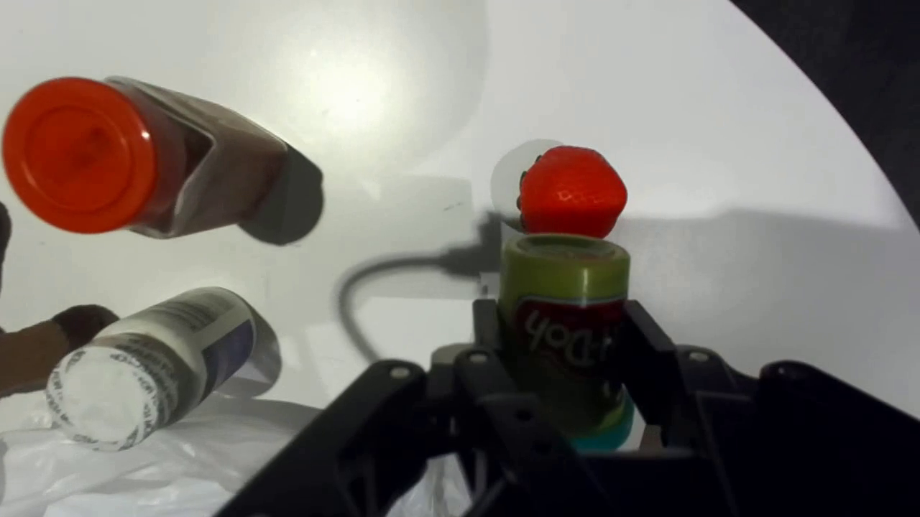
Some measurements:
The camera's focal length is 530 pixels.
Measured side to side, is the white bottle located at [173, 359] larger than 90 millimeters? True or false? False.
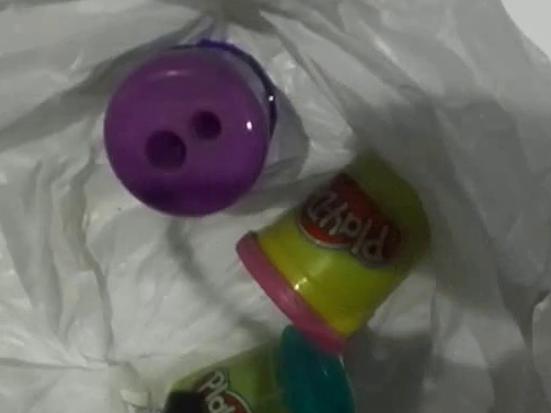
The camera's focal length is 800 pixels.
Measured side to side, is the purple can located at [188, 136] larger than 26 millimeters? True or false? True.
